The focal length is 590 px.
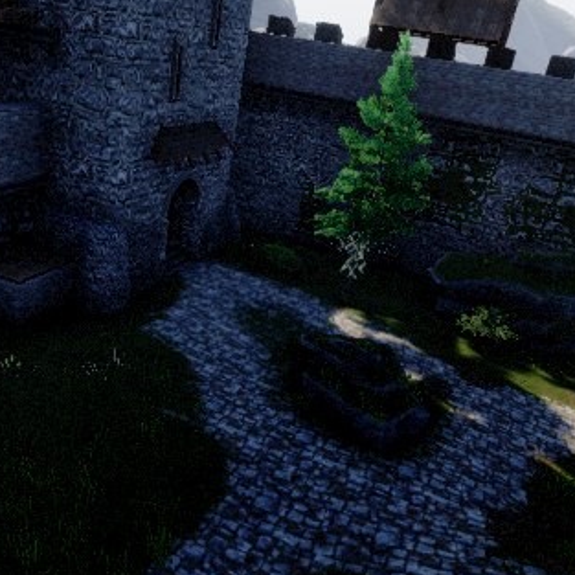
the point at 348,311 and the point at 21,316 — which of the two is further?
the point at 348,311

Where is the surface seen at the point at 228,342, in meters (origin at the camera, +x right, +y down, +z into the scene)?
(-2.15, 1.97, 20.72)

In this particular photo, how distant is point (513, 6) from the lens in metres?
27.6

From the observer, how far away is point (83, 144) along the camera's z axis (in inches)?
813

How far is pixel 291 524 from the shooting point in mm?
13194

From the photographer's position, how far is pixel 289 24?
114 feet

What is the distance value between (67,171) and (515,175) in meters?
20.8

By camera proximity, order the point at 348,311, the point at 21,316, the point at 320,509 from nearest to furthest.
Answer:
the point at 320,509 < the point at 21,316 < the point at 348,311

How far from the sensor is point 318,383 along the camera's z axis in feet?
58.0

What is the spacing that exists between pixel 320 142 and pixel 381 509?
22519 mm

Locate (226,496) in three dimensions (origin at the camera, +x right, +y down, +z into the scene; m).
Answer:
(-1.46, 4.92, 13.68)

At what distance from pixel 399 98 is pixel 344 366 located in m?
10.5

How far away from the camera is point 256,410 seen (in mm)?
17070

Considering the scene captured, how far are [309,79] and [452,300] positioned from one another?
13623 mm

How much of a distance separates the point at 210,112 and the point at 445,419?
16100 millimetres

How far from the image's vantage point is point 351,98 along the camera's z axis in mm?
30408

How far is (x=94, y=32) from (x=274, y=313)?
1218 cm

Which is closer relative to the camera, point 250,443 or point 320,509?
point 320,509

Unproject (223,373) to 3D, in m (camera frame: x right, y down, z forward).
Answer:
(-2.12, 2.79, 18.72)

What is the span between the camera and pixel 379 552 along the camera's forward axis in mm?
12457

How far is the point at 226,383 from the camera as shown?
1823 cm

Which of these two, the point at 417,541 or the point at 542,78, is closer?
the point at 417,541

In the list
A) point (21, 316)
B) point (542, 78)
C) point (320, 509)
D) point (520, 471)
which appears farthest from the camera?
point (542, 78)
